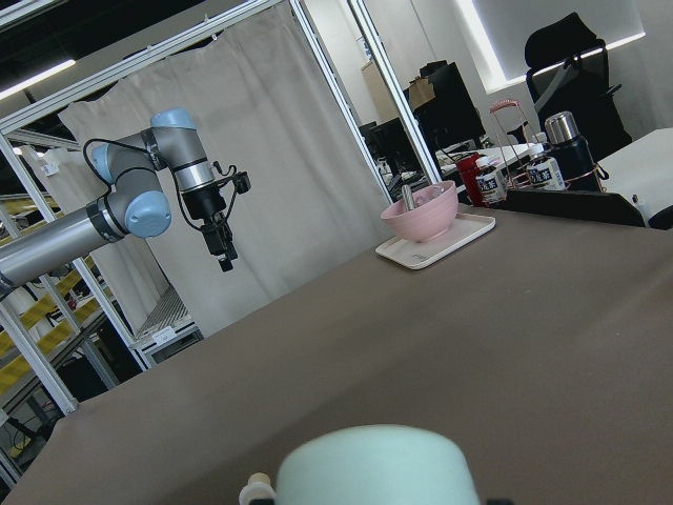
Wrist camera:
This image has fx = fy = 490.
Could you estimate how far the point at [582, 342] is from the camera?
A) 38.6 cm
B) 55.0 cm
B
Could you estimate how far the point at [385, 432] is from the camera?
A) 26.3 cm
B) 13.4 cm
B
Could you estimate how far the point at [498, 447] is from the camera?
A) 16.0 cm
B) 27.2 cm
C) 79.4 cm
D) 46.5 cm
D
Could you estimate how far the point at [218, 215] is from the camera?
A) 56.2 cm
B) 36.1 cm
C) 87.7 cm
C
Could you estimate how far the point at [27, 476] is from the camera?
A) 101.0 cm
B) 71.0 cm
A
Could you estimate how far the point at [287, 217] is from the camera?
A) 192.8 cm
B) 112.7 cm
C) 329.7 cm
A
